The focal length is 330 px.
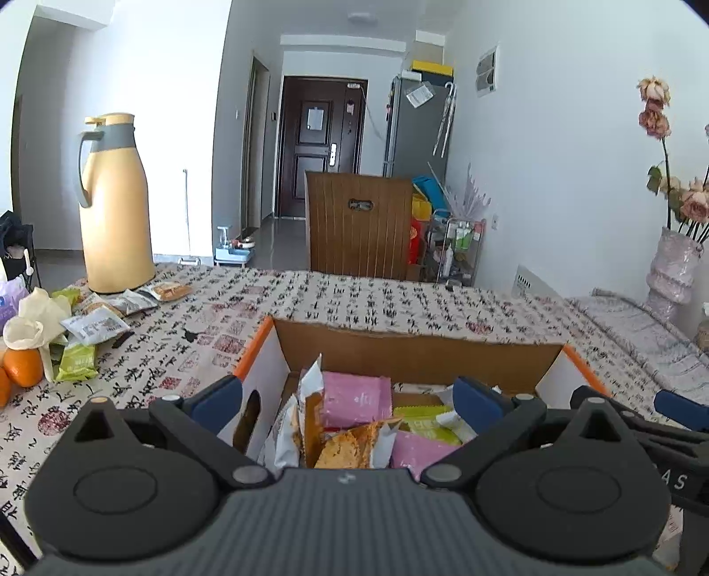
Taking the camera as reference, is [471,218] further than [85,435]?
Yes

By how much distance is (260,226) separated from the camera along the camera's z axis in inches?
152.53

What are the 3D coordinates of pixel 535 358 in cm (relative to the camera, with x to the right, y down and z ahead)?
(20.3, 6.7, 31.5)

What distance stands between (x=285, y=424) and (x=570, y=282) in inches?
48.16

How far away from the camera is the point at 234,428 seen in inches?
8.07

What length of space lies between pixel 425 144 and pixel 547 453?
3024 millimetres

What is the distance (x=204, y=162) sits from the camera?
7.533 ft

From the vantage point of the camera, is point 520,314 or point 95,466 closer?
point 95,466

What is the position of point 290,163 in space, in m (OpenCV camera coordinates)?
(-0.800, -1.833, 4.276)

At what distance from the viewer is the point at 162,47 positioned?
1.833 meters

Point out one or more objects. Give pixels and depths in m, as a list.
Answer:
- wooden chair (359, 226): 1.115 m
- open cardboard box (417, 350): 0.318 m
- yellow thermos jug (115, 208): 0.425 m

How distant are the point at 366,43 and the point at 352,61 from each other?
359mm

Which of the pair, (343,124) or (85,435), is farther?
(343,124)

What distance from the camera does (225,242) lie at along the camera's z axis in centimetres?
271.0

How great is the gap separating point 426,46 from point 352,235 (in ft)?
10.265

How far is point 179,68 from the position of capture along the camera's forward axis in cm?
194.1

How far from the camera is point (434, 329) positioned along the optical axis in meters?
0.465

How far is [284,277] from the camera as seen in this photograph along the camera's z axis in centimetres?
59.4
